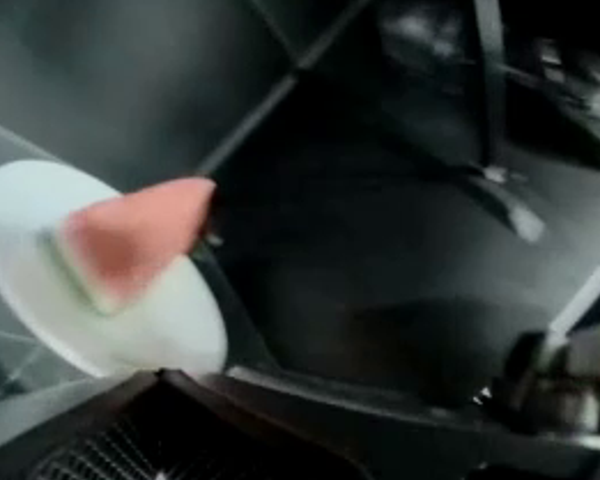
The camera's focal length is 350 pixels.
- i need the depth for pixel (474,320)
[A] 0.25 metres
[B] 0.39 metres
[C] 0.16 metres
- [A]
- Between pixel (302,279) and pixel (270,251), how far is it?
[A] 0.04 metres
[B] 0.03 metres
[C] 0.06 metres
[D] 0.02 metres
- [A]
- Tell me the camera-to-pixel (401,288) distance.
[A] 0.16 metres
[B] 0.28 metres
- [B]
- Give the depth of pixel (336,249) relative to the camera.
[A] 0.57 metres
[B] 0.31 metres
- [B]
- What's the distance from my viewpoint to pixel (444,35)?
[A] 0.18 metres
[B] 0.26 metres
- [B]
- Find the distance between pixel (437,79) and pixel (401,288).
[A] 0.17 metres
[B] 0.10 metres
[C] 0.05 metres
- [A]
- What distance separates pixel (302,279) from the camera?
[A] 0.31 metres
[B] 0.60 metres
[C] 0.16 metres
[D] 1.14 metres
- [A]
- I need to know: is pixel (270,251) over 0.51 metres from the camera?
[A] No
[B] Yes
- [A]
